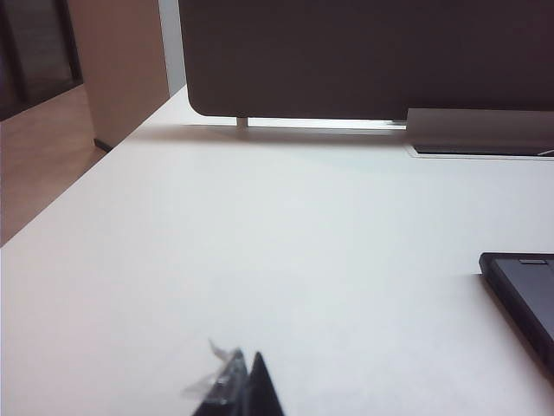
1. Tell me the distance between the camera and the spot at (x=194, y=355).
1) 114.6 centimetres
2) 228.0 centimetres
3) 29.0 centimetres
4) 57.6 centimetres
3
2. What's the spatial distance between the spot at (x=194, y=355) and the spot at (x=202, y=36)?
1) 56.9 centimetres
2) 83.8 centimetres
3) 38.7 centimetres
1
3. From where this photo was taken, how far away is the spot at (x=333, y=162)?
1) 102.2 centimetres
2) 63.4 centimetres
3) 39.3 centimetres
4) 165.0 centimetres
2
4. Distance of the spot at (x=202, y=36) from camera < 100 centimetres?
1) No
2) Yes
2
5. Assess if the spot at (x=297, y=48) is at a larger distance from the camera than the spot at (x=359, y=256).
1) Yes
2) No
1
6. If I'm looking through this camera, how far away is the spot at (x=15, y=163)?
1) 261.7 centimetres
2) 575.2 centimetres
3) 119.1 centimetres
1
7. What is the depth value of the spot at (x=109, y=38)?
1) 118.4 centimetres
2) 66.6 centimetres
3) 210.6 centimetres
3
